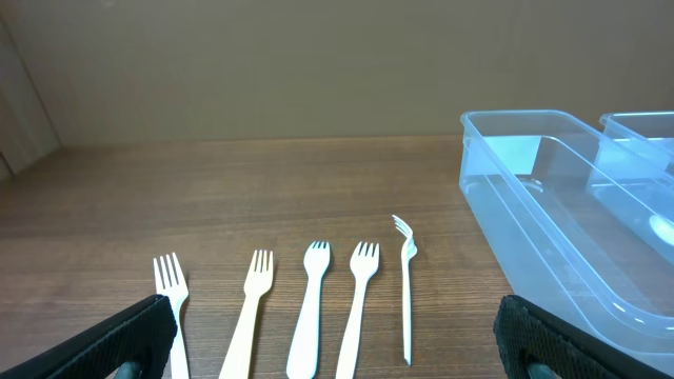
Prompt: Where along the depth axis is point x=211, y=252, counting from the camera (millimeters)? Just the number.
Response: 373

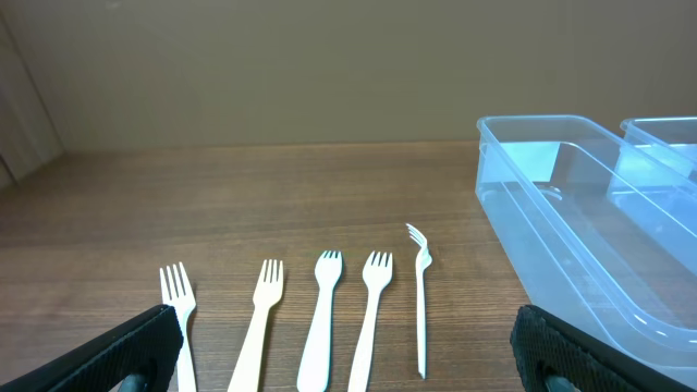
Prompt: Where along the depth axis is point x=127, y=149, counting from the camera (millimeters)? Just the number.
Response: 639

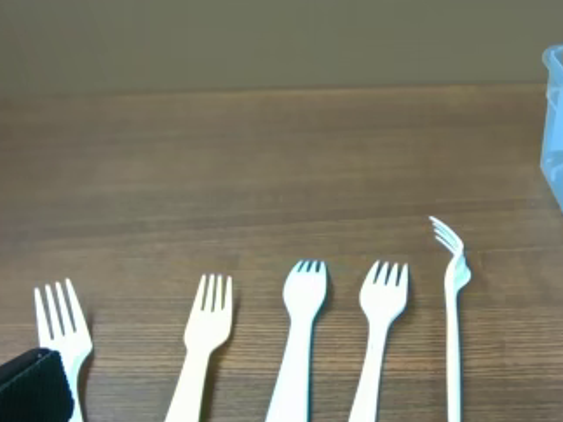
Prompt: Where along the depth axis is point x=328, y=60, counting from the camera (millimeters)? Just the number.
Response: 601

